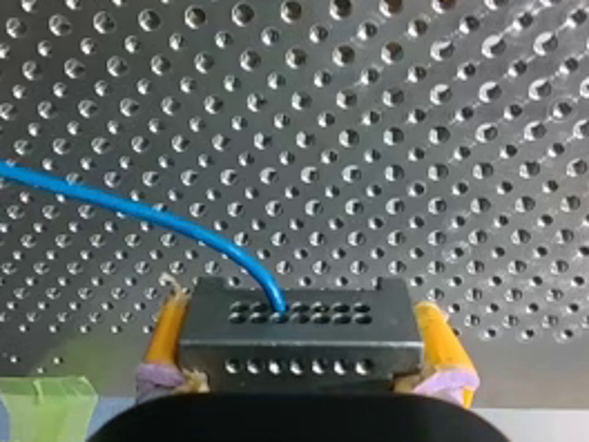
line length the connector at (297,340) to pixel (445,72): 0.194 metres.
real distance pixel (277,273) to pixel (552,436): 0.213 metres.
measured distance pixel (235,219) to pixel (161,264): 0.056 metres.
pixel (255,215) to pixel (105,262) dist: 0.095 metres.
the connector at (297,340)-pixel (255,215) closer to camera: The connector at (297,340).
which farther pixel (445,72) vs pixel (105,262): Pixel (105,262).
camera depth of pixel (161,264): 0.371 metres.
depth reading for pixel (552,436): 0.428 metres.
